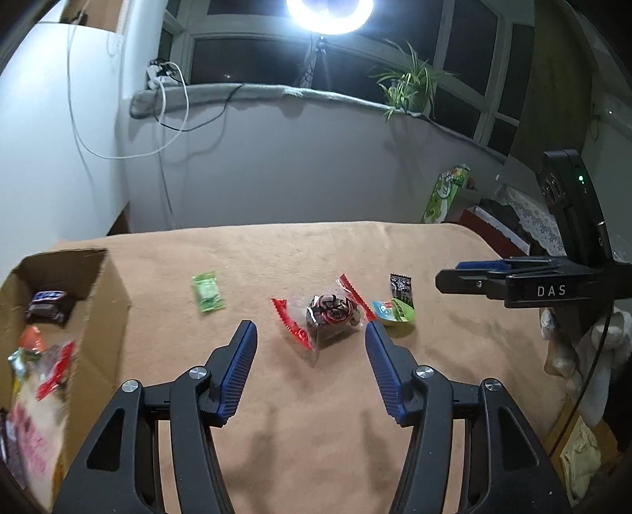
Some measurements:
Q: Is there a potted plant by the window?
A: Yes, there is a plant on the windowsill.
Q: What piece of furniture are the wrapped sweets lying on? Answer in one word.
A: Table
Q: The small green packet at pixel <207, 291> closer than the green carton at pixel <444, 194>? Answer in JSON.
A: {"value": true}
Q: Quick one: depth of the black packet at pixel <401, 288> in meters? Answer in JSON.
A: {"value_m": 0.262}
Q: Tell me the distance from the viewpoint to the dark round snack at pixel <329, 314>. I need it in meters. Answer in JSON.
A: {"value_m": 0.199}
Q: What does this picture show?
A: A black gripper with blue finger pads faces a few wrapped sweets on a tan-covered table, with a cardboard box on the left and another gripper on the right.
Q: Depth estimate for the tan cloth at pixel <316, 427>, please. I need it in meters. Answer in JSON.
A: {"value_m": 0.146}
